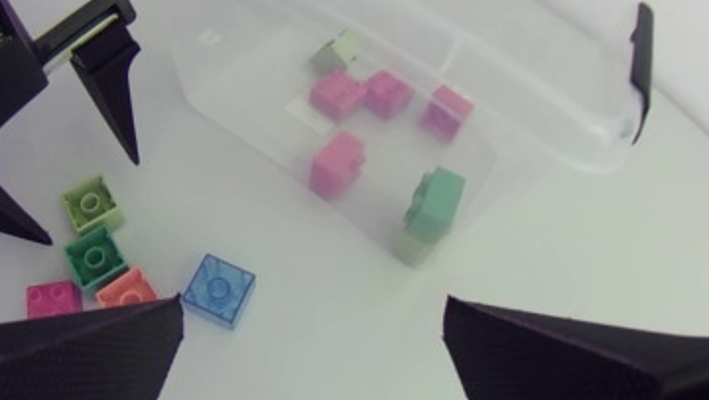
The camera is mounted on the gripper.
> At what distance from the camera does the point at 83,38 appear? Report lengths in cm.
approx. 18.6 cm
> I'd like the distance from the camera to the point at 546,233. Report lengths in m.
approx. 0.331 m
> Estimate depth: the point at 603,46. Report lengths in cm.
approx. 25.2 cm
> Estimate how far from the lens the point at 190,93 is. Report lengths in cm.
approx. 31.4 cm
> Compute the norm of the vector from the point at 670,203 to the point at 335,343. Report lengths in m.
approx. 0.376 m
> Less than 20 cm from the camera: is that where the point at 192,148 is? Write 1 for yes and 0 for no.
0
